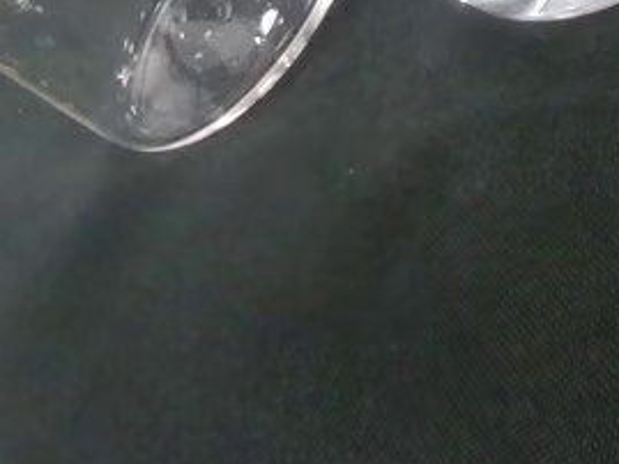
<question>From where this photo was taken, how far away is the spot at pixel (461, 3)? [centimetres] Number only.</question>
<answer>20.2</answer>
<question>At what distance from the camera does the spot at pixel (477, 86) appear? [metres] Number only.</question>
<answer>0.190</answer>
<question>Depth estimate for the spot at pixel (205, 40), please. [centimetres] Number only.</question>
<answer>23.8</answer>
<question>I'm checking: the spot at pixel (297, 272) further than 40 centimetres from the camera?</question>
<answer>No</answer>
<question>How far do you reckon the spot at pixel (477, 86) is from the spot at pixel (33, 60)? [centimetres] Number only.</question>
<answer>7.8</answer>
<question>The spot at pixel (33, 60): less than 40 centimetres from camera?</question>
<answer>Yes</answer>
